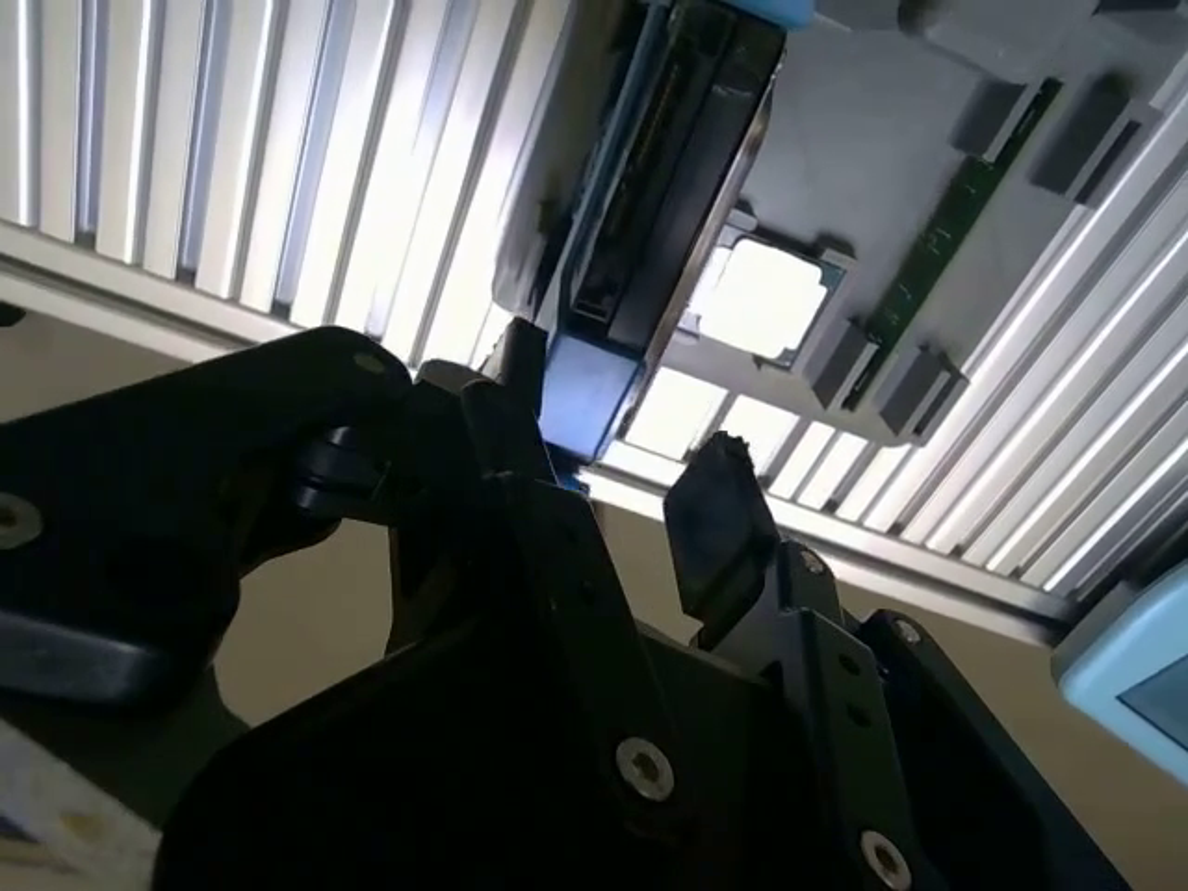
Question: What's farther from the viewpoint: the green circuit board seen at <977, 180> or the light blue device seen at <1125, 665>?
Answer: Given the green circuit board seen at <977, 180> and the light blue device seen at <1125, 665>, the farther one from the lens is the light blue device.

